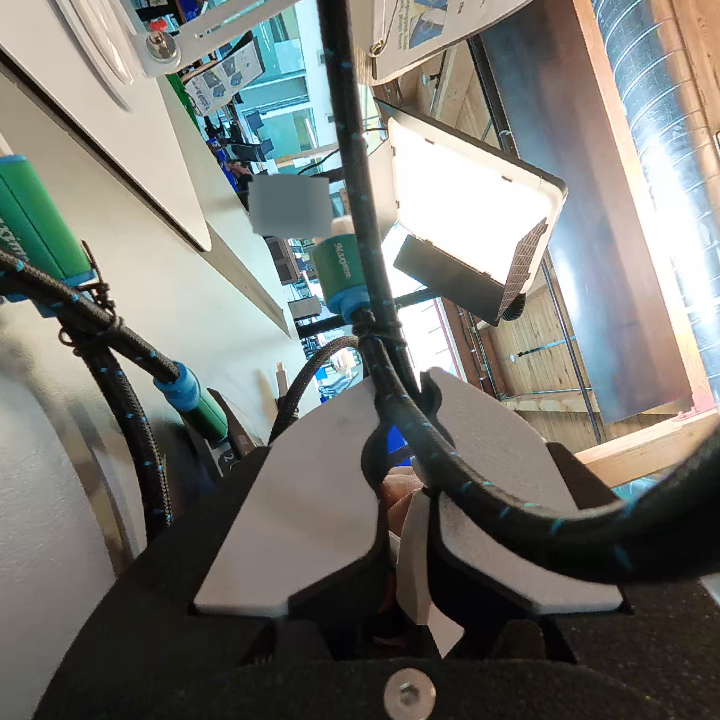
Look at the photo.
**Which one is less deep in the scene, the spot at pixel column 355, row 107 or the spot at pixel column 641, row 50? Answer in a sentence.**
The nearer to the camera, of the spot at pixel column 355, row 107 and the spot at pixel column 641, row 50, is the spot at pixel column 355, row 107.

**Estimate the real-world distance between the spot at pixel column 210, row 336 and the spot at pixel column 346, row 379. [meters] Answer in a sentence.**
The distance from the spot at pixel column 210, row 336 to the spot at pixel column 346, row 379 is 4.182 m.

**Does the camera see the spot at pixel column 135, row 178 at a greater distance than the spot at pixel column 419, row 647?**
Yes

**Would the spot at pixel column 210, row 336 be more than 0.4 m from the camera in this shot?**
No

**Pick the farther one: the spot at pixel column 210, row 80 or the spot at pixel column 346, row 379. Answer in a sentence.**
Comparing how far the spot at pixel column 210, row 80 and the spot at pixel column 346, row 379 are from the camera, the farther is the spot at pixel column 346, row 379.

